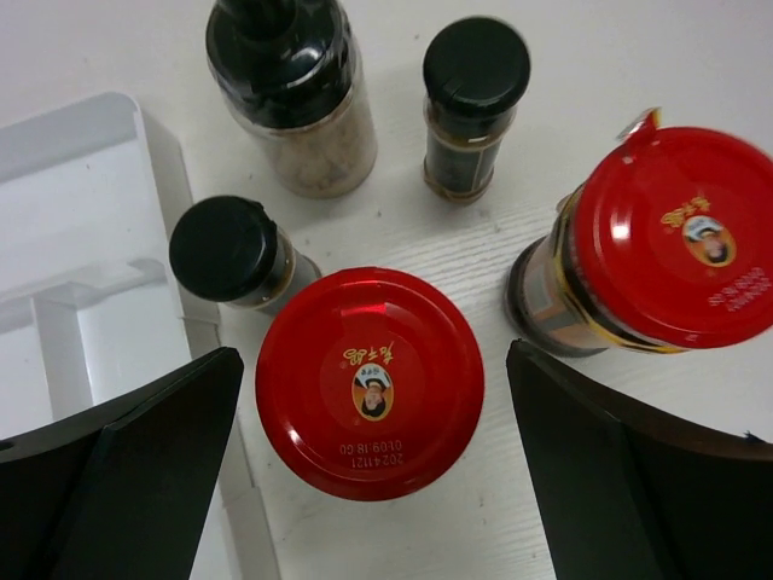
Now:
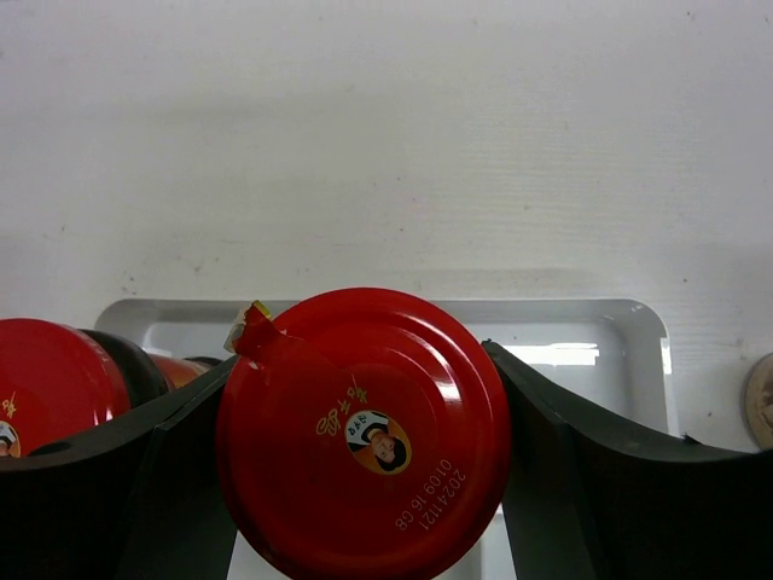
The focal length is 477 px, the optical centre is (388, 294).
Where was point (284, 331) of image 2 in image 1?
moved
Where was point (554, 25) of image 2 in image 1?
out of view
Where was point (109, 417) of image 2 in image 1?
on the gripper
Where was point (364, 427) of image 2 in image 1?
moved
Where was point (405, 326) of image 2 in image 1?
moved
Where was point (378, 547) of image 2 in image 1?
moved
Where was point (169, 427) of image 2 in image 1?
on the gripper
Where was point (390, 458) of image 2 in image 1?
moved
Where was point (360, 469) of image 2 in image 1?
moved
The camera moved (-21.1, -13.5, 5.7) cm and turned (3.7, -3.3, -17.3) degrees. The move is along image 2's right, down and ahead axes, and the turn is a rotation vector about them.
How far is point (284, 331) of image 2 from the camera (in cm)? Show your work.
In image 1: it moved, so can't triangulate
Depth by eye ≈ 10.9 cm
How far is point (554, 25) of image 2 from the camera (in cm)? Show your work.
In image 1: out of view, so can't triangulate
Depth by eye ≈ 30.0 cm
